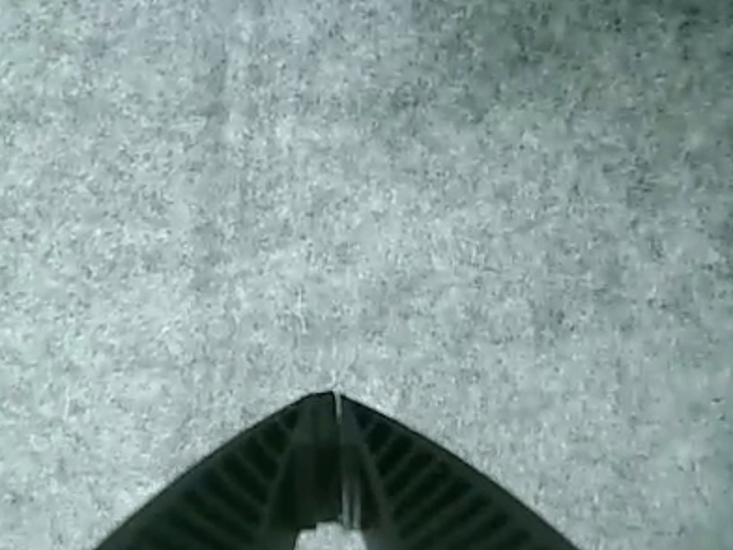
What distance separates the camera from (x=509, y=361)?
21.4cm

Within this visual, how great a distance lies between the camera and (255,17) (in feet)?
0.622

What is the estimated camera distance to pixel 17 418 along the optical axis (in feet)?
0.742

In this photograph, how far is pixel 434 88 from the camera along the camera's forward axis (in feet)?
0.635

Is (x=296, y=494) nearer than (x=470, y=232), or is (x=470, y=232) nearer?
(x=296, y=494)

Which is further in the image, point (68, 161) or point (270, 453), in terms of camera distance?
point (68, 161)

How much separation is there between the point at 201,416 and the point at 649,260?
121 mm

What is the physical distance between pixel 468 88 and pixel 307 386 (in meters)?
0.085

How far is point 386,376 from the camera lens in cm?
21.6

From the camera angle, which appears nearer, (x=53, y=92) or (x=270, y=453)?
(x=270, y=453)

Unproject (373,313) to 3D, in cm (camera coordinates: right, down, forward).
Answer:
(0.2, 1.0, 21.1)

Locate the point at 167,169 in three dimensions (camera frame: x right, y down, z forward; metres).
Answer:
(-0.047, -0.025, 0.201)

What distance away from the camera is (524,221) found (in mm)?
203

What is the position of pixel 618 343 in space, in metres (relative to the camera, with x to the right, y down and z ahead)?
(0.064, 0.017, 0.212)

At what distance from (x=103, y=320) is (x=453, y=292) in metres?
0.088

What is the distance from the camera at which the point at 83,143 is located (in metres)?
0.200

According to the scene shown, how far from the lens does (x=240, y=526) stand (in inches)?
4.01

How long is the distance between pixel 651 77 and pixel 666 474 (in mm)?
104

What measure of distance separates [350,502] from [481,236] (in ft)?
0.326

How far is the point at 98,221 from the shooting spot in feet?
0.677

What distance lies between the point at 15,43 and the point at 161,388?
9.0 centimetres
